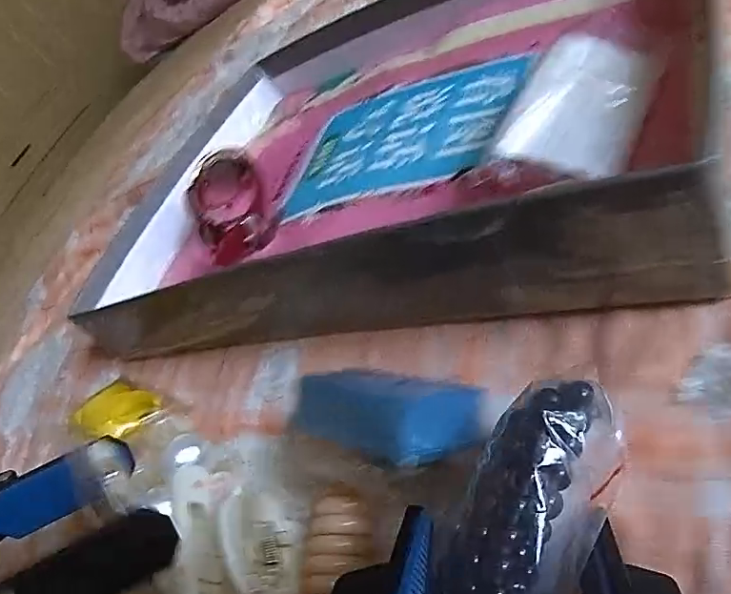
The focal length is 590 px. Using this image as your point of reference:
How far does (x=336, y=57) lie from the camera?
0.376 metres

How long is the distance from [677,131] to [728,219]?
0.230 ft

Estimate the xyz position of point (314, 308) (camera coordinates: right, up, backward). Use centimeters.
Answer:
(-1.7, -0.3, -19.2)

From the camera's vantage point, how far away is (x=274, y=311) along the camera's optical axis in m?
0.201

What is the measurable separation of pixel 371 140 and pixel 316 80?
6.08 inches

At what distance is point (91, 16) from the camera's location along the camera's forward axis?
234.8 centimetres

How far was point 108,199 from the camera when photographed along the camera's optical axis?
2.088ft

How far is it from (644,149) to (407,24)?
221 millimetres

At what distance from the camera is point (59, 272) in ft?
1.706

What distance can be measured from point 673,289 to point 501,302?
0.047 meters

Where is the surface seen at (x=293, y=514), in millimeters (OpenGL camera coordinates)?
(-24, -65, -172)

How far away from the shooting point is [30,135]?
2140 mm

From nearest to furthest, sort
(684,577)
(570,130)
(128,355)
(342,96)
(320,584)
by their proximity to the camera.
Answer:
(684,577) → (320,584) → (570,130) → (128,355) → (342,96)

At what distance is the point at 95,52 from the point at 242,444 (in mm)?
2787

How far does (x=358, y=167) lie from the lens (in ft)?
0.852

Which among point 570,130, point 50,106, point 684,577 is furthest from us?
point 50,106

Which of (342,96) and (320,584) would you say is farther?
(342,96)

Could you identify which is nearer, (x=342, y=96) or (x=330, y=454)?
(x=330, y=454)

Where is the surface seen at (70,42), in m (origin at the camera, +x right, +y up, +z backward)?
(-1.413, 1.183, -2.268)

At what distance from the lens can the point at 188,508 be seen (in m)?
0.166

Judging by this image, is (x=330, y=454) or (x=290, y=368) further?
(x=290, y=368)

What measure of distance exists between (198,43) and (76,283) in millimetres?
974

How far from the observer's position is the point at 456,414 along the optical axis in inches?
5.10
